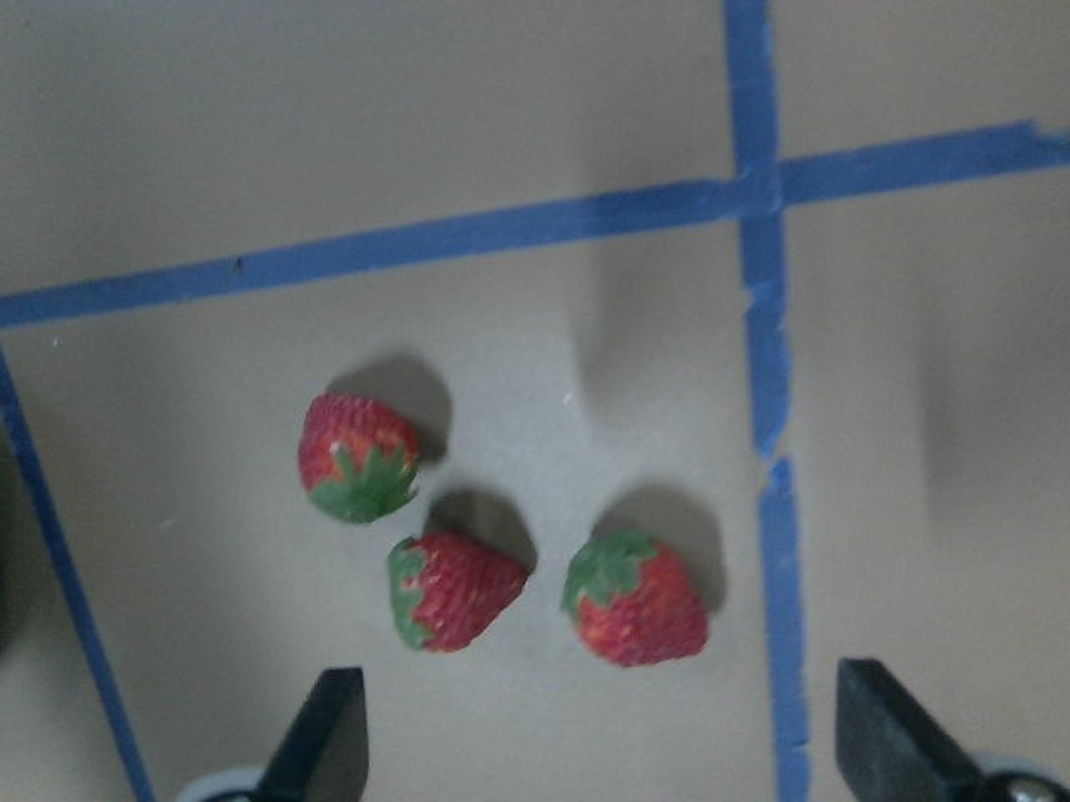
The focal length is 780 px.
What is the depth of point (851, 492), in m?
0.189
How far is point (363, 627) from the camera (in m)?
0.243
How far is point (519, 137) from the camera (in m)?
0.184
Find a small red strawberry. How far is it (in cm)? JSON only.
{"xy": [358, 451], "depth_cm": 19.1}
